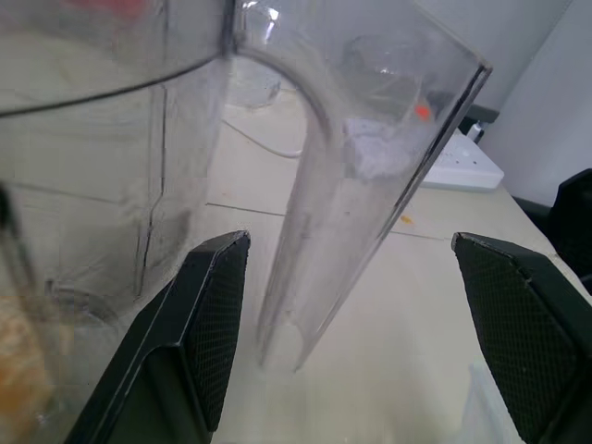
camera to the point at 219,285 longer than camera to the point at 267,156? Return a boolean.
False
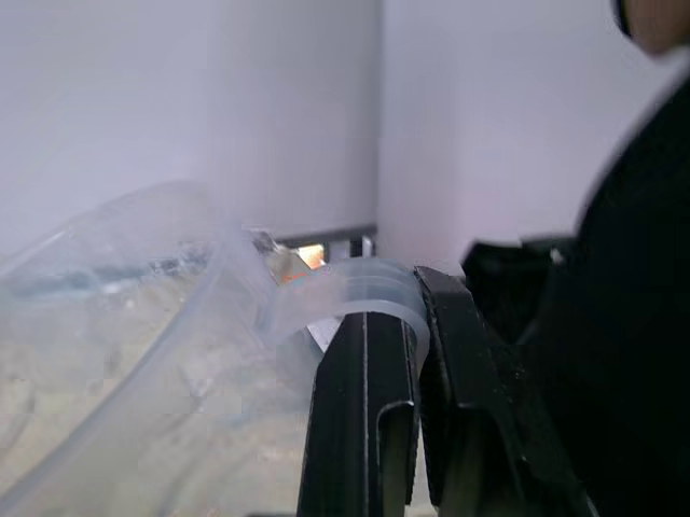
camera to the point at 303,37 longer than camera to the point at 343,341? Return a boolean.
True
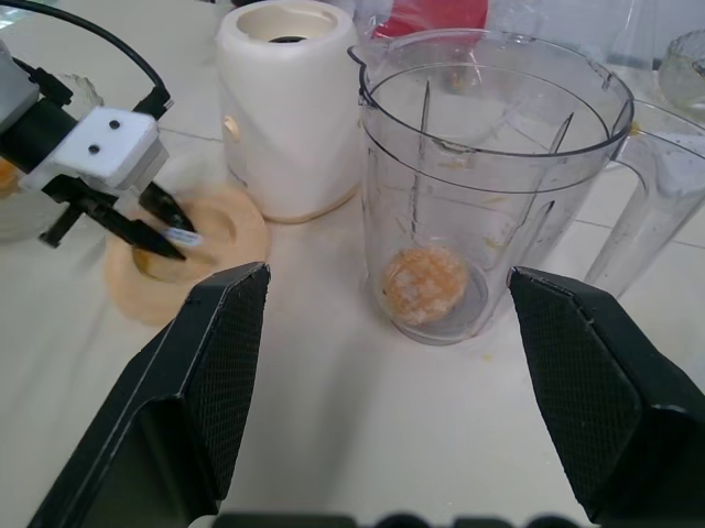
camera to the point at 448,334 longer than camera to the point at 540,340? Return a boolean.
True
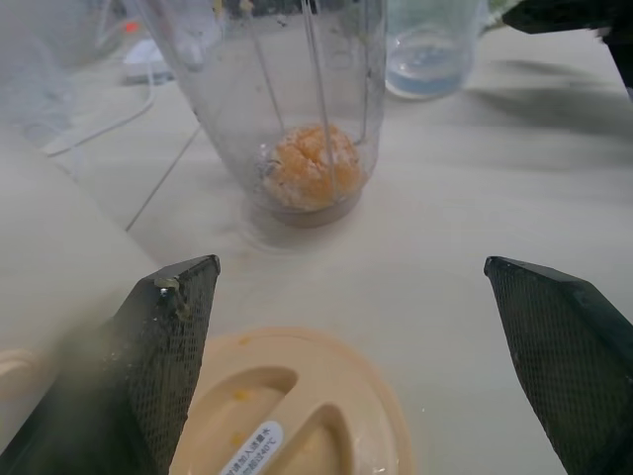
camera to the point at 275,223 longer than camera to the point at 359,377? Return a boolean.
True
